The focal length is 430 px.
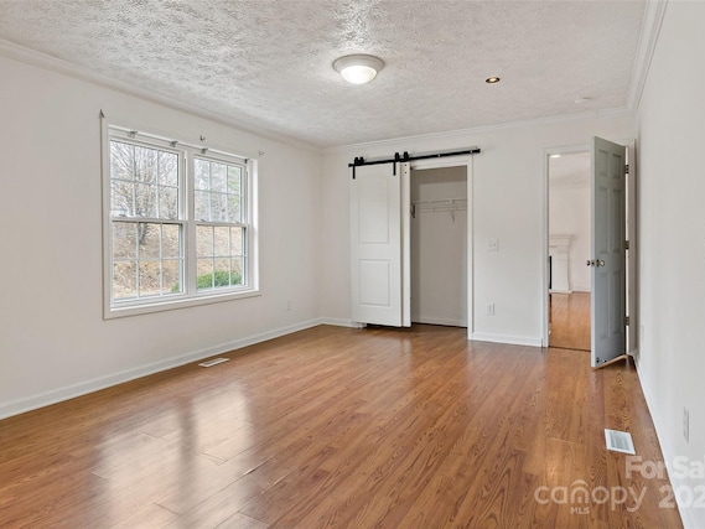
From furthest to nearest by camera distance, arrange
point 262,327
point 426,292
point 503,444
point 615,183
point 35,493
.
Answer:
point 426,292 → point 262,327 → point 615,183 → point 503,444 → point 35,493

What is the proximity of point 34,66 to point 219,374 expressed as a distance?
2.74 metres

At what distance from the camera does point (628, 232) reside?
4.11 metres

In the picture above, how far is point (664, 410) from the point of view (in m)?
2.40

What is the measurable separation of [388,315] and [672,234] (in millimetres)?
3890

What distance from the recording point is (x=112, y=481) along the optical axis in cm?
213

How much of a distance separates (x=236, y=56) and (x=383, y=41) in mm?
1075

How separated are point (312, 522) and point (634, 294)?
3763mm

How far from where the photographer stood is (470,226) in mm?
5197

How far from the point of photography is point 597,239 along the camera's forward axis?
3.81 metres

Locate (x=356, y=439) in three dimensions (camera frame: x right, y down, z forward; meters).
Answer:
(0.02, 1.04, 2.57)

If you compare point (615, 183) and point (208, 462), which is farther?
point (615, 183)

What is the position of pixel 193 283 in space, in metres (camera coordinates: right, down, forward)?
(-1.61, 0.19, 4.41)

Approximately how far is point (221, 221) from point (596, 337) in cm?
392

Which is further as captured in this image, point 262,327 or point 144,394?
point 262,327

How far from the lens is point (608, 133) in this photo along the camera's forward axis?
14.6 feet

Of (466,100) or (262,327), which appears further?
(262,327)

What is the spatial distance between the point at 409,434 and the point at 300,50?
2667 millimetres

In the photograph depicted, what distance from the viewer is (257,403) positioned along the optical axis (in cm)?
317

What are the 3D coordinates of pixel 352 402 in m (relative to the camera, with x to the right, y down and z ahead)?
(0.00, 1.01, 3.19)

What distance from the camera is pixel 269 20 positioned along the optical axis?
2.65 metres

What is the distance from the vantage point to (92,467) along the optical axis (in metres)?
2.27

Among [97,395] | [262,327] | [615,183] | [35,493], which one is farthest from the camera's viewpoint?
[262,327]
